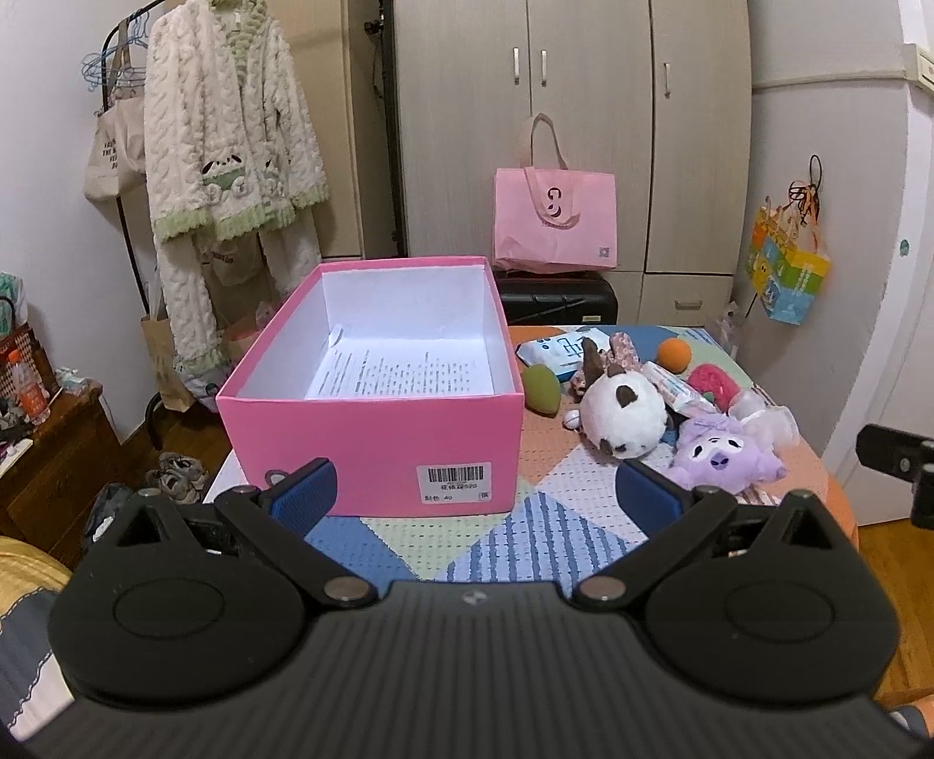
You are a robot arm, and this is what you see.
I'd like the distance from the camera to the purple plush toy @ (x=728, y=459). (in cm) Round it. Approximately 29 centimetres
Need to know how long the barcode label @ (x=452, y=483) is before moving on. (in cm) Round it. Approximately 5 centimetres
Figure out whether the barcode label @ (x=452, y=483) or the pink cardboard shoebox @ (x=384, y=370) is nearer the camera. The barcode label
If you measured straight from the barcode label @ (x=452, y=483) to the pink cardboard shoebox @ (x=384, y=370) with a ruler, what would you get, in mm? Approximately 227 millimetres
